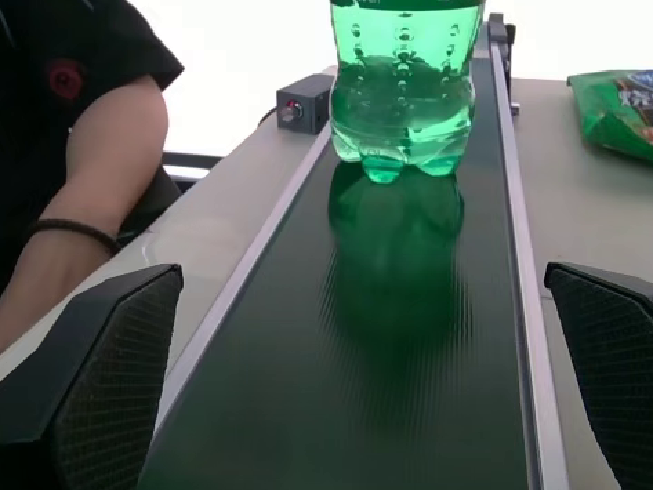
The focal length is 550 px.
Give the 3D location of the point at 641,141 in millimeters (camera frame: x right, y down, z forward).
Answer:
(194, -64, 337)

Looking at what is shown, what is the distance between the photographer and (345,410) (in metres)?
0.125

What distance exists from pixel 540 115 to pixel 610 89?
0.183 ft

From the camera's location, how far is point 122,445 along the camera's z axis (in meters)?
0.072

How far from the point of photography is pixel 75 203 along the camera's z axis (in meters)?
0.429

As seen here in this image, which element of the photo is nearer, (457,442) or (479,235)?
(457,442)

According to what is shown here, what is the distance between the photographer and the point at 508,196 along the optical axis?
21.8 centimetres

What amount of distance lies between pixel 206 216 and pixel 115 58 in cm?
29.4

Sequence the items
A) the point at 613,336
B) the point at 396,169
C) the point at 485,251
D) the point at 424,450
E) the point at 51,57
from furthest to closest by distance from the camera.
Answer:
the point at 51,57 → the point at 396,169 → the point at 485,251 → the point at 424,450 → the point at 613,336

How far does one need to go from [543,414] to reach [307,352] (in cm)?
5.7

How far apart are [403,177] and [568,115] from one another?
283 mm

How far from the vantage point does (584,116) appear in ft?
1.293

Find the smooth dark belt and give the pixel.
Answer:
[396, 365]

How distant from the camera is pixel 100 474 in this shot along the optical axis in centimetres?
6.5

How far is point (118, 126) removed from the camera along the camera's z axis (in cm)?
50.9

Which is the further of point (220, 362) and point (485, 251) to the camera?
point (485, 251)

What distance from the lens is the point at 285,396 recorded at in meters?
0.128

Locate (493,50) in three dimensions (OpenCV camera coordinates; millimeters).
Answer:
(134, -156, 434)
